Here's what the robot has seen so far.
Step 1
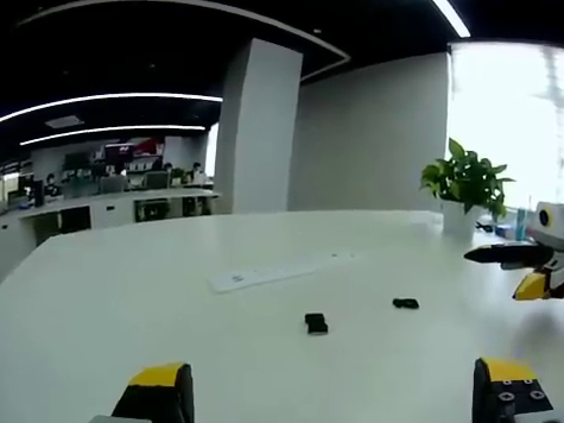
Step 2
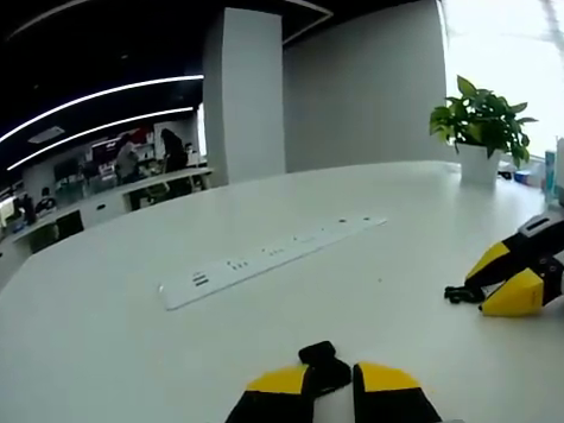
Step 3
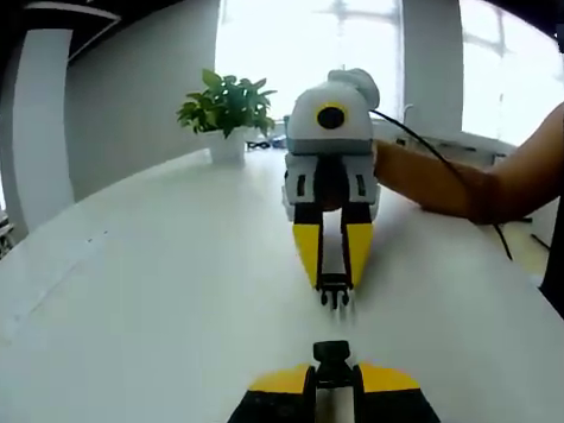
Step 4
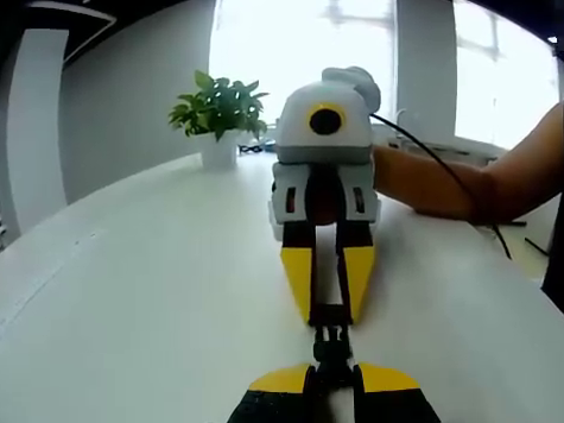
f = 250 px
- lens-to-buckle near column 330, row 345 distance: 121 mm
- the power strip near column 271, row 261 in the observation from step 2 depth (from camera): 238 mm
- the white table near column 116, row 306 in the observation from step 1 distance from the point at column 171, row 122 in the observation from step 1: 5940 mm
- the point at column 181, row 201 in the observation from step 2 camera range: 631 mm
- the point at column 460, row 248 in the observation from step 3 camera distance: 228 mm
